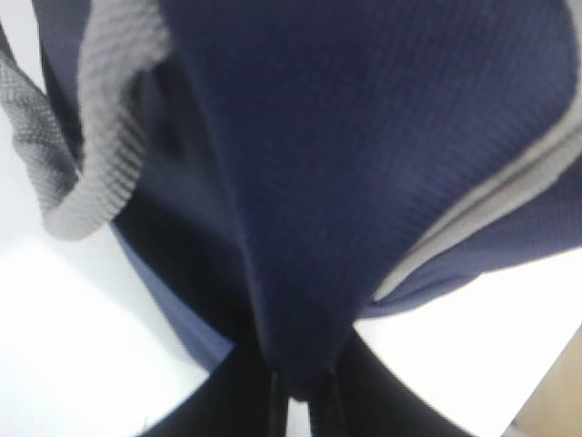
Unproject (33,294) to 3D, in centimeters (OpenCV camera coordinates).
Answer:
(-12.8, 4.5, 22.4)

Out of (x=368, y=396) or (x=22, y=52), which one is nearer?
(x=368, y=396)

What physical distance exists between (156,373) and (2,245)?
10.1 cm

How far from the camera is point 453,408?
0.872 ft

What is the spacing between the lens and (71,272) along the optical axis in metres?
0.231

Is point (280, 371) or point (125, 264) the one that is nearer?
point (280, 371)

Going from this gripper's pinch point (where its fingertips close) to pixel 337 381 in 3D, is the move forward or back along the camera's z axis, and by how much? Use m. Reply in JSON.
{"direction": "back", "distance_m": 0.045}

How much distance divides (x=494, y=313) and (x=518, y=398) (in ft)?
0.170

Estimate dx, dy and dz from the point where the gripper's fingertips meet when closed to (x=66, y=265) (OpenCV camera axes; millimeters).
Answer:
(-117, 0, 111)

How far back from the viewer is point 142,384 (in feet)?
0.740

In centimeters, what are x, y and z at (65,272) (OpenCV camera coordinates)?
(-11.5, 3.5, 23.0)

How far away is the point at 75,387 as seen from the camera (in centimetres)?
21.8

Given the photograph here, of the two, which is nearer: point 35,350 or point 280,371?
point 280,371

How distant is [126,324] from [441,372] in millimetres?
183

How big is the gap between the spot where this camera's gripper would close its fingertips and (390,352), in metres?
0.164

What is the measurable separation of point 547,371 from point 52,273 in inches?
11.90

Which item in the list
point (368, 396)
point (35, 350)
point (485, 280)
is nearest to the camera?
point (368, 396)

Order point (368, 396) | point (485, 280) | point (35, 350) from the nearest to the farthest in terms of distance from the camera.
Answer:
point (368, 396)
point (35, 350)
point (485, 280)

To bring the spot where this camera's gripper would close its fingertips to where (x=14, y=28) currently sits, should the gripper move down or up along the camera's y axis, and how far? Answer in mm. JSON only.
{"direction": "up", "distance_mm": 132}

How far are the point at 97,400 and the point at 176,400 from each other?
3.7 centimetres

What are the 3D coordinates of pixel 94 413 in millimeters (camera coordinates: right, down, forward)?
(-95, 101, 217)

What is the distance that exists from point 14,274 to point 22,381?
51 mm

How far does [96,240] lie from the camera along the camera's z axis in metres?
0.238

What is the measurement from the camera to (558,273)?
1.023 feet

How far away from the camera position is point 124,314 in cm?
23.2

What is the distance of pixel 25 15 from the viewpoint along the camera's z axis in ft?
0.861

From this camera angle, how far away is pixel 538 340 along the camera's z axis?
294mm
